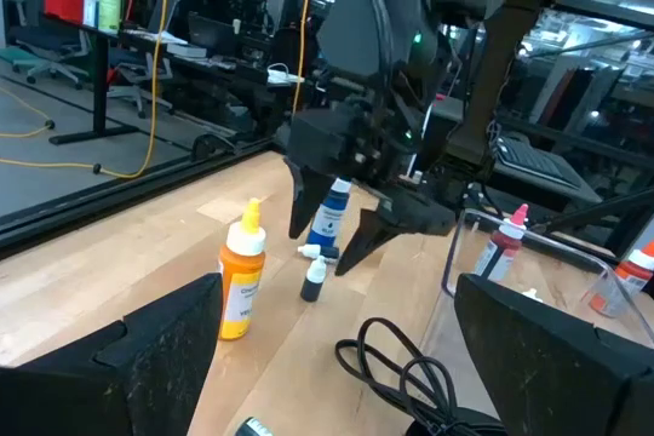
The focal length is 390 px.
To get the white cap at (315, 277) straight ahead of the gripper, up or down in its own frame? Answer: You'd move down.
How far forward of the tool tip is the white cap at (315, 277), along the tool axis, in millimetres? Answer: 258 millimetres ahead.
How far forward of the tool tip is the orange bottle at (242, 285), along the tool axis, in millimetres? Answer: 169 millimetres ahead.
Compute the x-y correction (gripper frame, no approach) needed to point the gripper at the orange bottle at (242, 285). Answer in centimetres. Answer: It's 5.0 centimetres left and 9.2 centimetres down.
